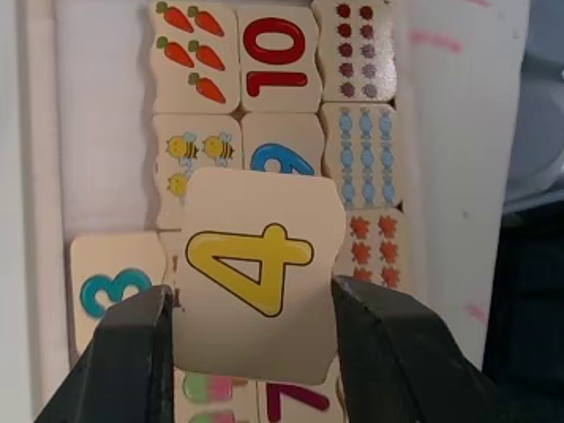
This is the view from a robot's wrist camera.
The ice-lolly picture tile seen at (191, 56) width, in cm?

Approximately 2.8 cm.

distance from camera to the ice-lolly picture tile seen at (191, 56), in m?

That's 0.194 m.

